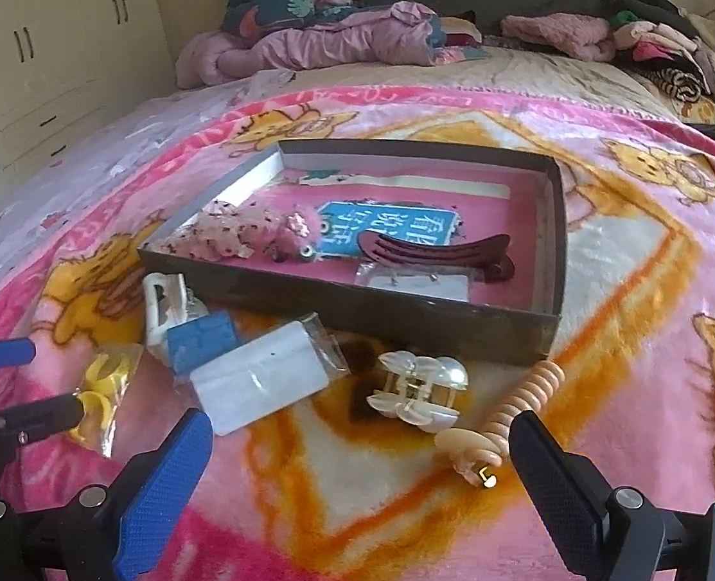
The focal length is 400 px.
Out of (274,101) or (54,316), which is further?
(274,101)

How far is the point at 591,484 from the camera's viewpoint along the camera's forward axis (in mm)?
69

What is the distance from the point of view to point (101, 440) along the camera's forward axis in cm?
19.6

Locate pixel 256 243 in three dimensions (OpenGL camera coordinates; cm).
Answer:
(-8.2, 3.8, -31.1)

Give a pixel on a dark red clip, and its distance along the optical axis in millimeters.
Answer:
(439, 257), 264 millimeters

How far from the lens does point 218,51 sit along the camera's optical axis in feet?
4.417

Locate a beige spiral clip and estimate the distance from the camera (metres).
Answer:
(517,399), 0.170 metres

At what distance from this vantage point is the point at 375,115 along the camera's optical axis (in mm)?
587

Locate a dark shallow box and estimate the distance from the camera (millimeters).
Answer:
(357, 308), 218 millimeters

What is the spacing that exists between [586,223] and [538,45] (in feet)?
4.988

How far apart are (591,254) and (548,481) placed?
23.8cm

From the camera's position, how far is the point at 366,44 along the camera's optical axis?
1178 mm

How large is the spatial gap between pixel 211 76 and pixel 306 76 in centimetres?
55.5

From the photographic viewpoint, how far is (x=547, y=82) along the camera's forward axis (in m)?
0.824

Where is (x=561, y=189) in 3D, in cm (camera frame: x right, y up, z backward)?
(16.0, 8.1, -27.4)

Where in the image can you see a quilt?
[339, 33]

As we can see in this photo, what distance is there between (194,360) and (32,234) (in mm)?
543

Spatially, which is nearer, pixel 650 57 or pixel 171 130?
pixel 171 130

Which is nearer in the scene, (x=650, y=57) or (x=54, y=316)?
(x=54, y=316)

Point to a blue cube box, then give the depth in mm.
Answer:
[203, 342], 211 mm

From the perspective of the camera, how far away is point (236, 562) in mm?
144

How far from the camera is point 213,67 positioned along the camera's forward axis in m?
1.377
